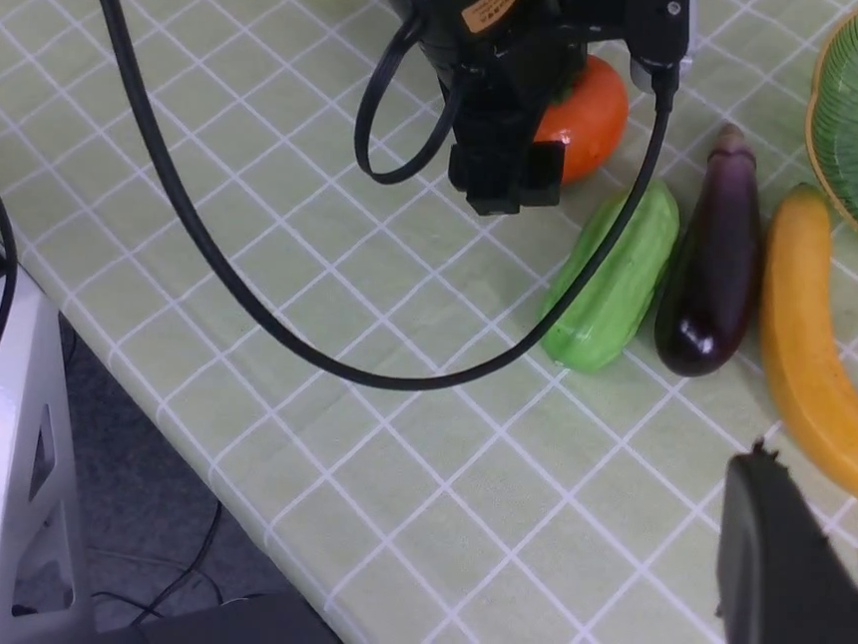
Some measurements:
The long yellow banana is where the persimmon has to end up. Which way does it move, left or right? right
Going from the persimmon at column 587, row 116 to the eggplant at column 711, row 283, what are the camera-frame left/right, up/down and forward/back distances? 5.9 cm right, 9.1 cm down and 3.1 cm back
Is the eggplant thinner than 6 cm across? yes
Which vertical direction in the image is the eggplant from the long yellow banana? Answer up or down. up
